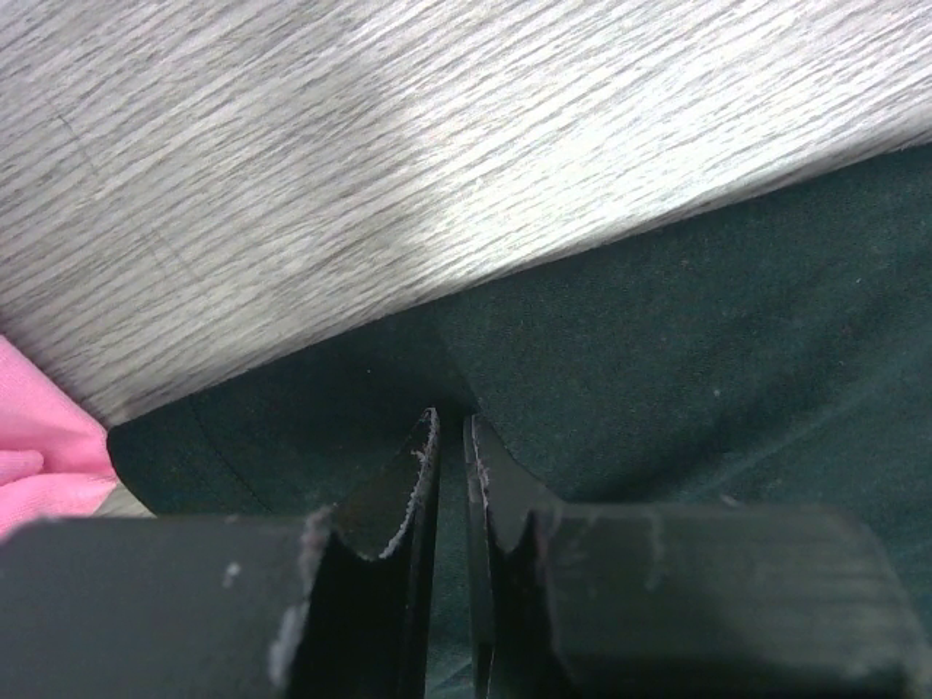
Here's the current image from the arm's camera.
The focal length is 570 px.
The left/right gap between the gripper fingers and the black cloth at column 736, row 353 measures 7.4 cm right.
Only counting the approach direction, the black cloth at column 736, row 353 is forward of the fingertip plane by 1.3 cm.
